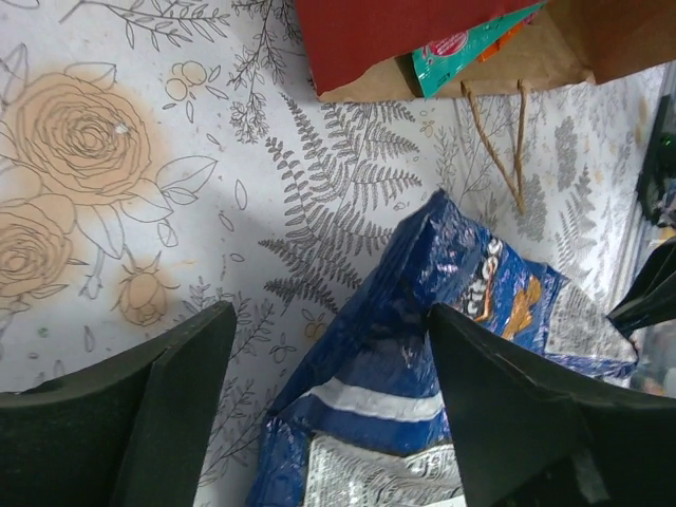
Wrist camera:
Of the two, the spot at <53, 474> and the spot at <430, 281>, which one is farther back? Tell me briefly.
Farther: the spot at <430, 281>

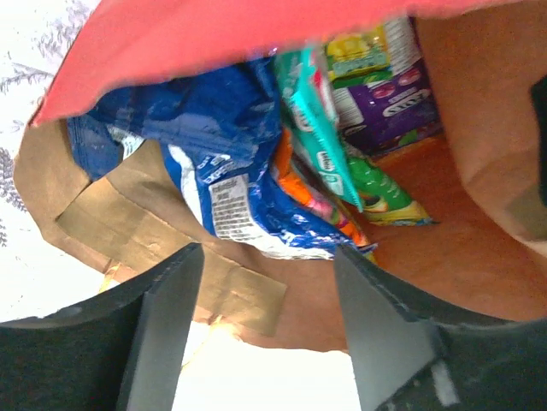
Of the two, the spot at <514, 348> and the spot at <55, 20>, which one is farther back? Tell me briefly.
Farther: the spot at <55, 20>

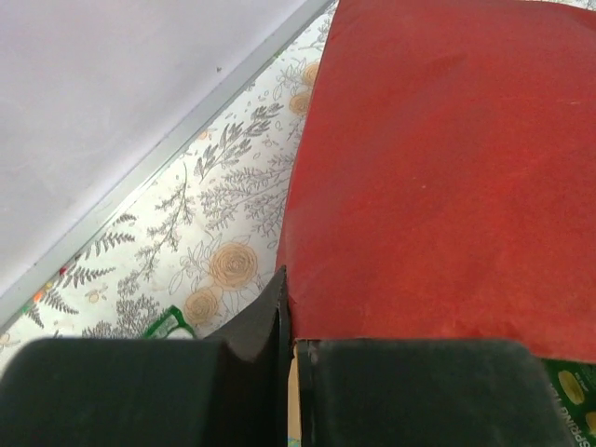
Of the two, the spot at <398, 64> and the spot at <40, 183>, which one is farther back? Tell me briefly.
Farther: the spot at <40, 183>

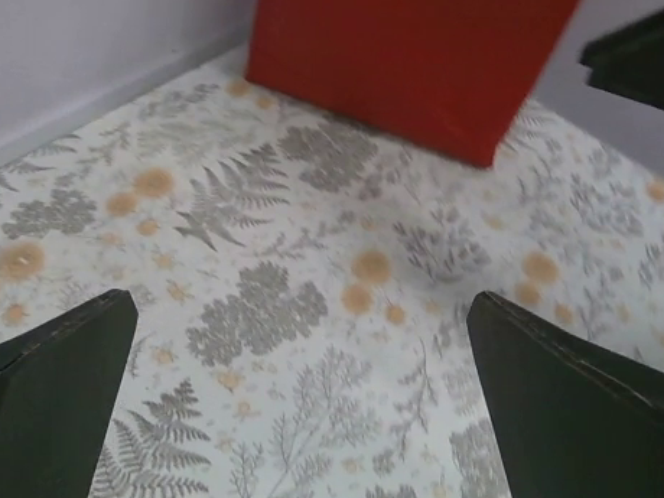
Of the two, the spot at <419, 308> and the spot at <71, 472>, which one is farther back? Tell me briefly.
Farther: the spot at <419, 308>

